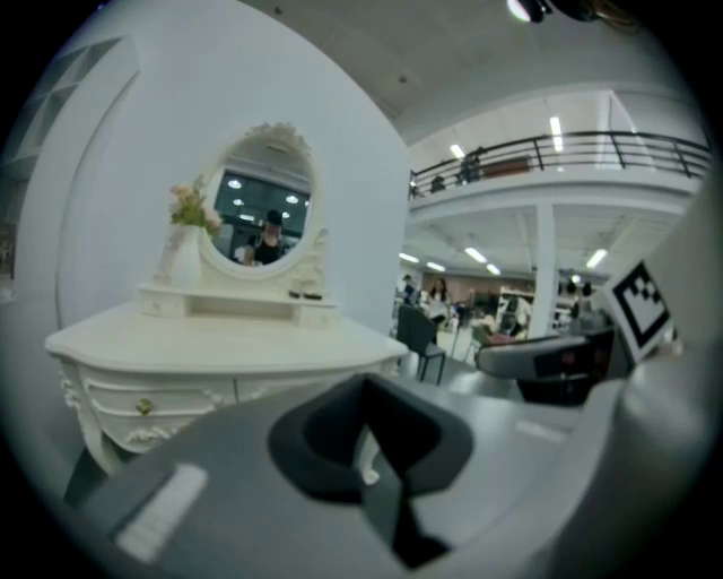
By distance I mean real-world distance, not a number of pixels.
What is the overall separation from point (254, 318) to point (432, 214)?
3.447 metres

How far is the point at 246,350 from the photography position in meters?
0.327

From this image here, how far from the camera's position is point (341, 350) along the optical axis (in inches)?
17.43

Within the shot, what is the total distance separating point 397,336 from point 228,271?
1364 millimetres

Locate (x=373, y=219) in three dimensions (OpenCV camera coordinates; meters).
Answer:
(0.063, -0.414, 0.967)

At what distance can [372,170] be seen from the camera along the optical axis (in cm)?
90.9

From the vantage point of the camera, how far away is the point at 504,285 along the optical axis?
15.802ft

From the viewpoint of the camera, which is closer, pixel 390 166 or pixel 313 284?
pixel 313 284

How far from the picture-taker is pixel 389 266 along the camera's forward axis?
108.7cm

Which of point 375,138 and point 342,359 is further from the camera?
point 375,138

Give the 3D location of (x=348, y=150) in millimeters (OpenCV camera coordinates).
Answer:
(-79, -773, 794)

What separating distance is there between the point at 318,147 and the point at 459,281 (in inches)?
208.26

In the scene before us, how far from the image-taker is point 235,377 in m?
0.258

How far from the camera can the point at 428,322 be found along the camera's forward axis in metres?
1.342

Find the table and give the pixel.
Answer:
(203,352)

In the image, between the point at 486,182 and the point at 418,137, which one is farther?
the point at 418,137

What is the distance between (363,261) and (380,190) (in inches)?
18.50

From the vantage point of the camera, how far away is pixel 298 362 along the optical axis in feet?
1.093
